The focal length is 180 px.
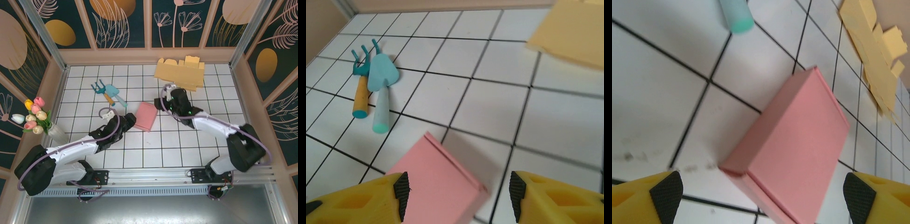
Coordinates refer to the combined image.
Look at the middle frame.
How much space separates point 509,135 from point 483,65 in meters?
0.14

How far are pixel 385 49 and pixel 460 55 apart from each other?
20.7 cm

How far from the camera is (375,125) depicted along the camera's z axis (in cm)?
28.8

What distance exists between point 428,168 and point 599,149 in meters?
0.20

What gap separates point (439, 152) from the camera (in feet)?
0.73

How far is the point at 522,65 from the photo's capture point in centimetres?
30.9

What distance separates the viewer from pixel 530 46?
32.2 centimetres

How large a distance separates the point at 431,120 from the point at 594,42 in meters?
0.28

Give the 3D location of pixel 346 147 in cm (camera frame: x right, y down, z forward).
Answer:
(-19.2, 6.0, 32.5)

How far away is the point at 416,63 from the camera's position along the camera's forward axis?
1.281 ft

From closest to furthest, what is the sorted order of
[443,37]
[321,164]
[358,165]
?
[358,165]
[321,164]
[443,37]

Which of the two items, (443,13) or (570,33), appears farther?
(443,13)

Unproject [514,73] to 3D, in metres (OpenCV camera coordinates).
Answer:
(0.099, -0.067, 0.305)

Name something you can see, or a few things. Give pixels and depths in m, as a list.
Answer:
- box [436, 187]: 0.205 m

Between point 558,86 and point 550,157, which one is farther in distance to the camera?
point 558,86

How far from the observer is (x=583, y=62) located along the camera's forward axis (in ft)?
0.91

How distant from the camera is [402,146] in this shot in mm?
294

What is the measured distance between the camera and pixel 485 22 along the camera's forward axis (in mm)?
396
